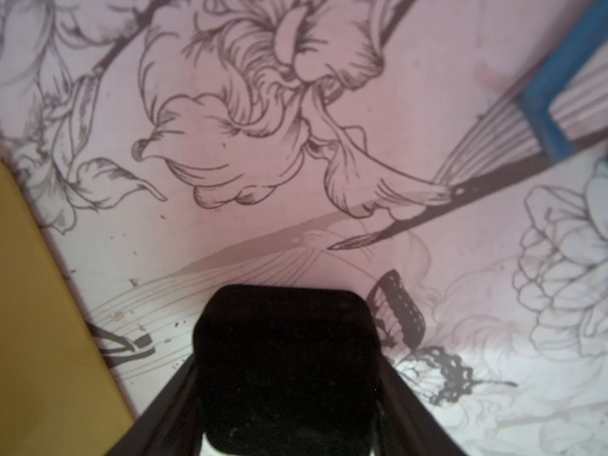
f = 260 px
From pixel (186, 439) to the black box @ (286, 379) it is 3.6 centimetres.
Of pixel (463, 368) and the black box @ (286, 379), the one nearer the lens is the black box @ (286, 379).
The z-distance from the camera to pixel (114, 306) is 10.4 centimetres.
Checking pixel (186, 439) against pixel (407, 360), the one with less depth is pixel (186, 439).
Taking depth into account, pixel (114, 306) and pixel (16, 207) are 4.8 centimetres apart.
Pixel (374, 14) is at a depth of 7.1 centimetres.
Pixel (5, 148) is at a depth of 8.7 centimetres.
